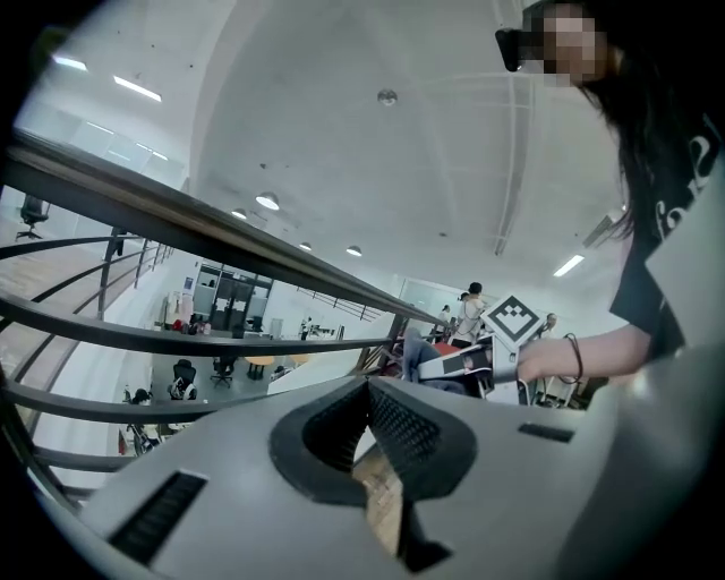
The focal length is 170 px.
Find the distance between pixel (452,160) and the camera. Use centimeters.
=> 241.0 centimetres
Pixel (278,230) or the handrail at pixel (225,232): which one is farther away from the camera?
=> pixel (278,230)
Compute the depth of pixel (289,275) in camera coordinates. Use centimeters.
=> 39.1 centimetres
Depth of pixel (215,241) from the viewer? Use centimeters.
=> 23.9 centimetres
What distance is pixel (391,343) from the camera at? Use centimeters.
=> 101.7 centimetres
Now determine: pixel (244,266) or pixel (417,162), which is farther from the camera?
=> pixel (417,162)
Measure pixel (391,343) to the handrail at pixel (225,232), straight line. Use centimeters.
=> 96.9 centimetres
